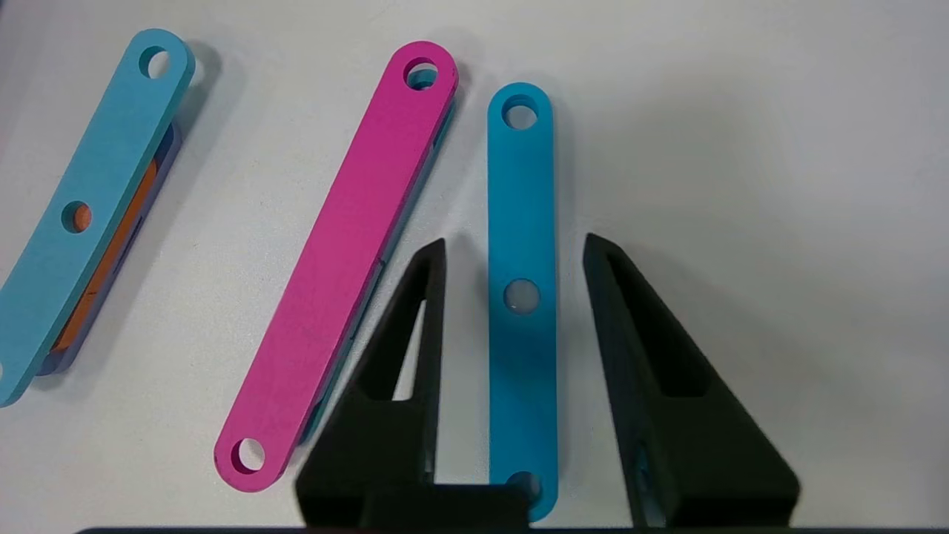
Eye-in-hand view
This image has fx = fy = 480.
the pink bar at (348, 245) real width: 2 cm
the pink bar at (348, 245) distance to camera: 13 cm
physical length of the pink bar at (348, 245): 13 cm
